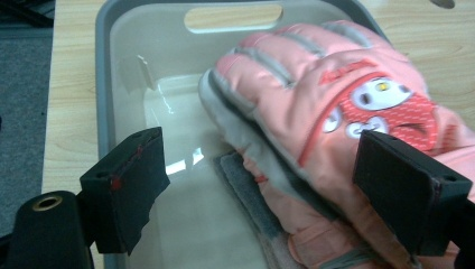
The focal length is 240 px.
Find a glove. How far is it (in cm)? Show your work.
Pixel: (314, 83)
Edge pixels: (262, 193), (426, 95)
Size in the image = sqrt((426 - 262)^2 + (193 - 95)^2) = 191 px
True size: about 8.3 cm
Depth = focal length * true size / size in the image = 240 * 8.3 / 191 = 10.4 cm
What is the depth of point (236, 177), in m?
0.18
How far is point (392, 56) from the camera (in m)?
0.12
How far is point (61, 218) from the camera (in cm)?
5.6
